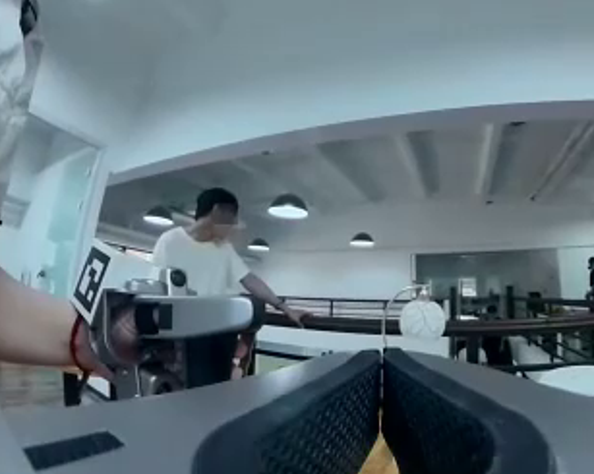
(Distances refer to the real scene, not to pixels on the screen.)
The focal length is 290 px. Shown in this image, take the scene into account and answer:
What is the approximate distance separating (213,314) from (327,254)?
6758 mm

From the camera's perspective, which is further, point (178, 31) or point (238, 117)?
point (178, 31)

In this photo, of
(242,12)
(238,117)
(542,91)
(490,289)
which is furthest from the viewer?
(490,289)

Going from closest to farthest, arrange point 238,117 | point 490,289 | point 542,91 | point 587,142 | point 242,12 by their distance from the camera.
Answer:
1. point 542,91
2. point 238,117
3. point 242,12
4. point 587,142
5. point 490,289

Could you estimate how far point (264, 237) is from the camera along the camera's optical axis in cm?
753.9

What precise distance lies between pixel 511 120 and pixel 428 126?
52.6cm

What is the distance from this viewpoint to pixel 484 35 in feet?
4.477

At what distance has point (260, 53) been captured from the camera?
2.303 m

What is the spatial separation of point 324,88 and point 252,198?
5.096 metres

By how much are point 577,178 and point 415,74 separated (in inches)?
213.12

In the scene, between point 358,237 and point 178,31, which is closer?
point 178,31

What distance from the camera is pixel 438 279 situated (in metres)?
5.840

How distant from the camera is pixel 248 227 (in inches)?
299.40

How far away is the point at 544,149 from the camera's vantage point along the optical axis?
3.647 metres

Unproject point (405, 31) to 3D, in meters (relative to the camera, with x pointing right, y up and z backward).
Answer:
(0.692, 1.447, -1.659)

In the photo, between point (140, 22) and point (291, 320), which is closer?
point (291, 320)

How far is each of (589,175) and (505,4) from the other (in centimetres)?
493.5

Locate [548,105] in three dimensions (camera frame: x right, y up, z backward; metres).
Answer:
(1.367, 0.732, -1.130)

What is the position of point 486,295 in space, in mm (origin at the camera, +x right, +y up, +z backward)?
(3914, -1335, -5293)

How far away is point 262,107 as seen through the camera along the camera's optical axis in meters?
2.126

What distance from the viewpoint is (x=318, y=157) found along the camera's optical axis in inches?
195.92

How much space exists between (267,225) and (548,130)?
635.2cm

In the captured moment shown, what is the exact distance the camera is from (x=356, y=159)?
508.8cm
